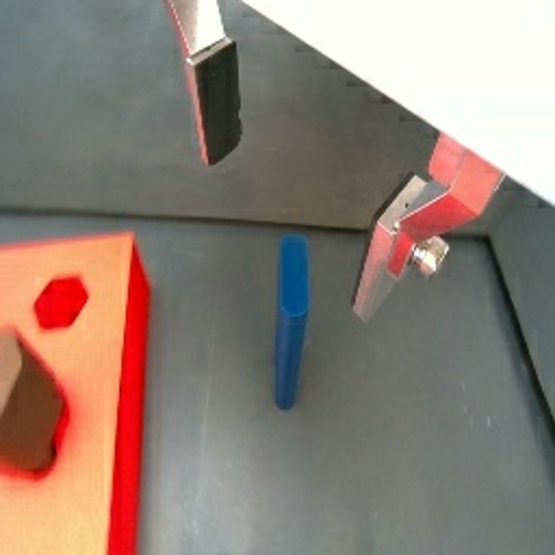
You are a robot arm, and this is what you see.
As seen in the photo, which lies farther from the camera: point (59, 170) or point (113, 532)?
point (59, 170)
Give me the difference in range between point (356, 170) and point (506, 501), the first being farther. (in cm) Number only.
8.4
Tell me how far into the scene point (150, 313) sits, measured from the camera. (in cm) Number only.
28.0
Where along the depth axis is point (217, 350), counting from the camera in cm? Number only.
26.7
